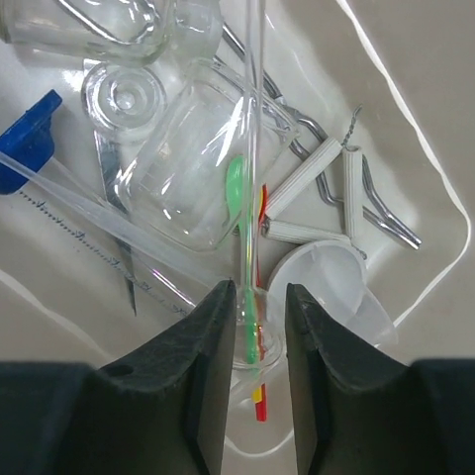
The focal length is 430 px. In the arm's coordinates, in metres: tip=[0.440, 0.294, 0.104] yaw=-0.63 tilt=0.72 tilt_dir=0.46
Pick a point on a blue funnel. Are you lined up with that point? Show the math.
Blue funnel: pixel (25, 142)
Where the gripper would land, going straight down: (198, 232)
Gap right in the image ≈ -0.072 m
Gap up in the image ≈ 0.049 m
Image right, in the arm's axes = (cos(yaw), sin(yaw)) = (cos(-0.63), sin(-0.63)) = (0.808, -0.589)
Image up, in the arm's axes = (-sin(yaw), cos(yaw)) = (0.589, 0.808)
Move = gap right × image right + gap up × image up = -0.072 × (0.808, -0.589) + 0.049 × (0.589, 0.808) = (-0.029, 0.082) m
Target = tip + move = (0.440, 0.294) + (-0.029, 0.082) = (0.411, 0.376) m
Length of the move = √((-0.029)² + 0.082²) = 0.087 m
Lined up (within 0.02 m)? 0.087 ≥ 0.02, so no
